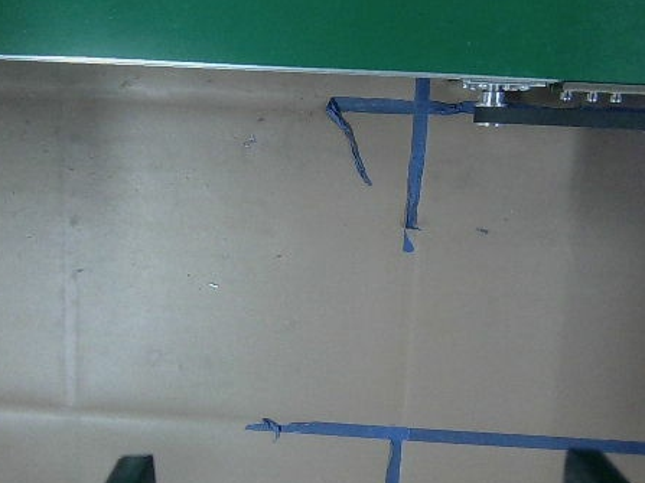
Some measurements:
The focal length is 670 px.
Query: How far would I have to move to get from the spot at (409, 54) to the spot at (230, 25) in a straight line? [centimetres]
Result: 10.5cm
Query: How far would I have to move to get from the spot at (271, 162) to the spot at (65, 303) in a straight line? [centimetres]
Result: 18.7cm
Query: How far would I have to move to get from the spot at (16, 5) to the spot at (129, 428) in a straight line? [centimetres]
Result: 30.8cm
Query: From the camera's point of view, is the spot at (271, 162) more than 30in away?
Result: Nope
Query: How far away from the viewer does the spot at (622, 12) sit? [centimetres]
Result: 38.0cm
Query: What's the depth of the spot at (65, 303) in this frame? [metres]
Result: 0.494m
